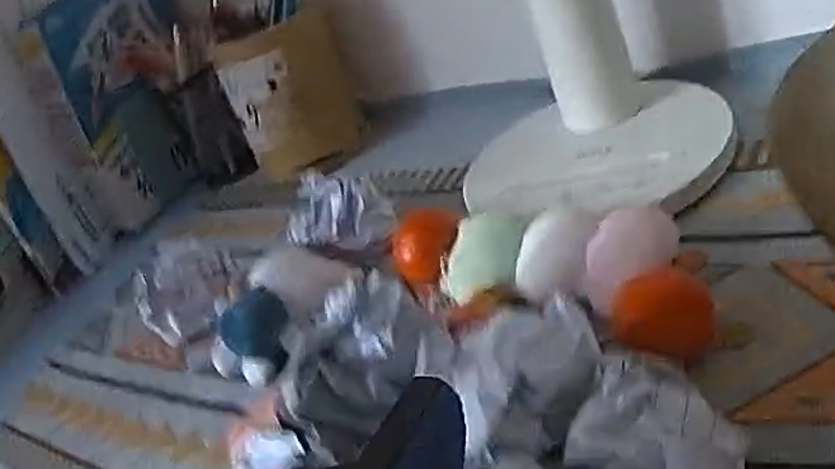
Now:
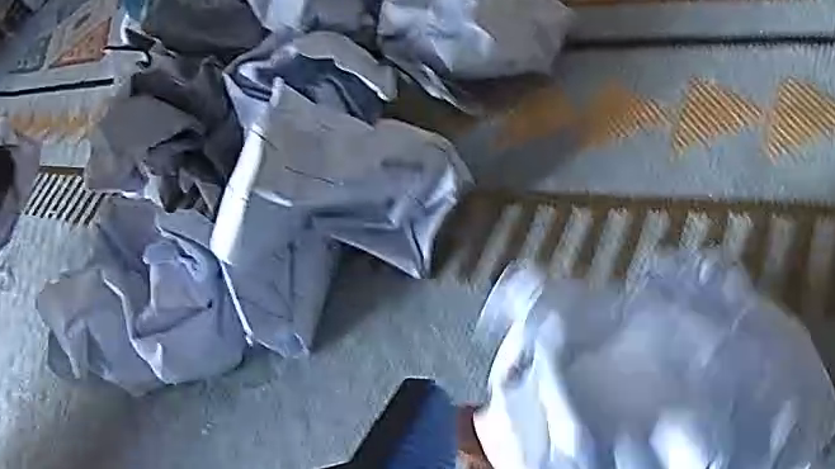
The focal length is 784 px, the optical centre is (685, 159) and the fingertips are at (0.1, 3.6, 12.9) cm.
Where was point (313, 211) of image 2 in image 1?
out of view
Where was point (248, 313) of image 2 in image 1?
out of view
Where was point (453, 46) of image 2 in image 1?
out of view
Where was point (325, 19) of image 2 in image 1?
[507, 441]
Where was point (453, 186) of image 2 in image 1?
out of view
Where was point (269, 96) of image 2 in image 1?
out of view
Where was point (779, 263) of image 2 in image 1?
out of view
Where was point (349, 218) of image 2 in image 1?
out of view
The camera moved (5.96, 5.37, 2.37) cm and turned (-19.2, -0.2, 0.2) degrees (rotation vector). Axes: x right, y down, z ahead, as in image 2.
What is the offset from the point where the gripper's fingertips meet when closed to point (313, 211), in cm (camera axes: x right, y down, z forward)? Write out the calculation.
Match in image 1: out of view, so can't triangulate
Depth by eye ≈ 18.9 cm
Right of the camera ≈ -9.8 cm
Down from the camera ≈ 1.3 cm
From the fingertips = (right, down, depth) − fingertips = (-9.8, 1.3, 18.9) − (0.1, 3.6, 12.9) = (-9.9, -2.3, 6.0) cm
Between the fingers? no
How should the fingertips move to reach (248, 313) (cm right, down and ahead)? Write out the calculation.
Match in image 1: out of view, so can't triangulate
Depth by eye ≈ 18.3 cm
Right of the camera ≈ -11.7 cm
Down from the camera ≈ 4.1 cm
From the fingertips = (right, down, depth) − fingertips = (-11.7, 4.1, 18.3) − (0.1, 3.6, 12.9) = (-11.8, 0.5, 5.4) cm
Between the fingers? no
